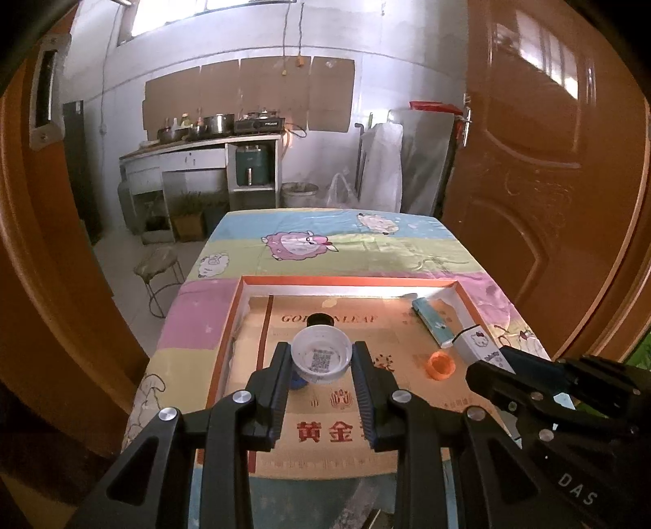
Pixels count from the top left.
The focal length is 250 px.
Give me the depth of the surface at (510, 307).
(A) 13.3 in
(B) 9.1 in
(A)

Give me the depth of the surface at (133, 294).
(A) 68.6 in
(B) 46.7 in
(B)

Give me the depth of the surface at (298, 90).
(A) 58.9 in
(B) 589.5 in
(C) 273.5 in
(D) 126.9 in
(A)

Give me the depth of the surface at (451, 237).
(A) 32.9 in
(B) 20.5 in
(B)

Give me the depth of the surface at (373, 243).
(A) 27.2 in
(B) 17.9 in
(B)

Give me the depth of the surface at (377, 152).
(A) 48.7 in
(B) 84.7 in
(A)

